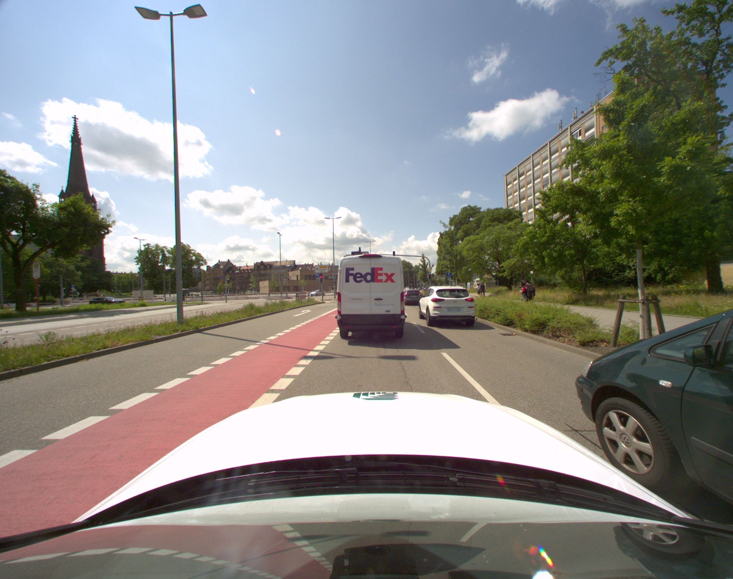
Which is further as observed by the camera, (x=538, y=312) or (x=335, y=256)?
(x=335, y=256)

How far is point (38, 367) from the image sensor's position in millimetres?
5268

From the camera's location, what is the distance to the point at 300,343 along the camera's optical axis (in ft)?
25.6

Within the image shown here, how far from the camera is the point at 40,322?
16140mm

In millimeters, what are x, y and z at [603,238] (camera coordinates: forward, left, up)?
(5925, -5003, 1053)

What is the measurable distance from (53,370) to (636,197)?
1254 cm

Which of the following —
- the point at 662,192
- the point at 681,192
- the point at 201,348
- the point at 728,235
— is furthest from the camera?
the point at 728,235

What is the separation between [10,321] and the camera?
15946mm

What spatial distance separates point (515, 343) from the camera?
24.3 feet

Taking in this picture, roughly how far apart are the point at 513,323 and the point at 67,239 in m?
32.7

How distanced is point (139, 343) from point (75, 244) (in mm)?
25816

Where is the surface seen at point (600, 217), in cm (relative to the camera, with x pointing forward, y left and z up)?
(589, -491, 150)

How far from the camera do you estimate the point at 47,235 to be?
69.5 ft

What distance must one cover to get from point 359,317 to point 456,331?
4111mm

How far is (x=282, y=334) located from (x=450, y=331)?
5882 mm

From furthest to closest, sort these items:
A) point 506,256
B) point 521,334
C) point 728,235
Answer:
point 506,256
point 728,235
point 521,334

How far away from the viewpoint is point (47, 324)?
51.6 feet

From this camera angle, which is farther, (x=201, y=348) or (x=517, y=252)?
(x=517, y=252)

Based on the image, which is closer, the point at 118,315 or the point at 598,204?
the point at 598,204

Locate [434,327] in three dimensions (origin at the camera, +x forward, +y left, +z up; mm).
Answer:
(10777, -2470, -1534)

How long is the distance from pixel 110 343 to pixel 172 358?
7.75 ft

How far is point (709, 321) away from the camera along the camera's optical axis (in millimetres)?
1692

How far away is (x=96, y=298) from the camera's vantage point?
79317 mm
